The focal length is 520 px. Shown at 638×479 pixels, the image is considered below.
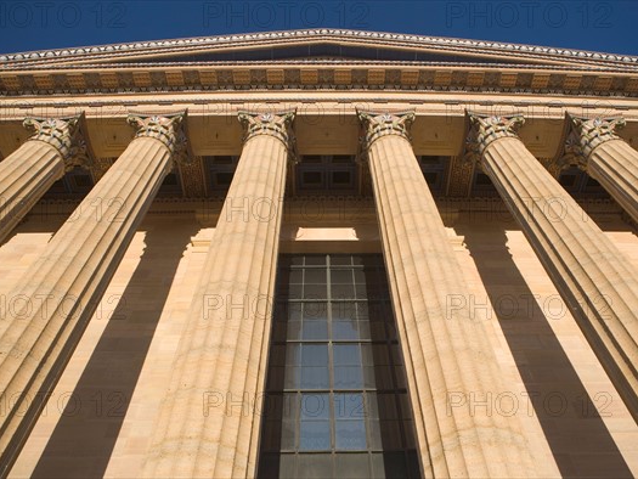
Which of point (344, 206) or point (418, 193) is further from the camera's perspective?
point (344, 206)

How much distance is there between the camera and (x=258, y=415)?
10.4 metres

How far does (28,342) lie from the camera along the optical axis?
442 inches

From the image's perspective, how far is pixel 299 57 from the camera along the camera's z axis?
2648 centimetres

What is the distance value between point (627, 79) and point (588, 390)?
1451 cm

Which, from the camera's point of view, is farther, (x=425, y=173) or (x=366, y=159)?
(x=425, y=173)

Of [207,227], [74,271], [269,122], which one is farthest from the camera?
[207,227]

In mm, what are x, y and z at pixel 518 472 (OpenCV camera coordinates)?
(3388, 3956, 8801)

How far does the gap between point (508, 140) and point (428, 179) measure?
6753mm

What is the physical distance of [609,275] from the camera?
1316cm

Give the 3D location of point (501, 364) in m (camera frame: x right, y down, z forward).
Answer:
(6.13, 4.19, 17.42)

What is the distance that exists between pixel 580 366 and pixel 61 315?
16.1m

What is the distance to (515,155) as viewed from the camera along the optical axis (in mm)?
18397

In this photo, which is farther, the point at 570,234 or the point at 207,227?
the point at 207,227

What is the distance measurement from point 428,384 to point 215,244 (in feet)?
22.3

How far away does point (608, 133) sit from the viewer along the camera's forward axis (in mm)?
20091

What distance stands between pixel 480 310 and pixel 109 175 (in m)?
14.0

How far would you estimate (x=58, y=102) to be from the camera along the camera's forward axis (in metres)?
21.8

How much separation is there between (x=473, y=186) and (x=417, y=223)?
12084 mm

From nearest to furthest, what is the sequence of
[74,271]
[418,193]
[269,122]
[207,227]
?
[74,271] → [418,193] → [269,122] → [207,227]

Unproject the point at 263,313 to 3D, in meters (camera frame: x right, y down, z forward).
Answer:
(-1.33, 1.75, 12.39)

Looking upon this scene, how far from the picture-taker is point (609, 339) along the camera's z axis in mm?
12171

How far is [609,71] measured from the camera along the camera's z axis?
23.3m
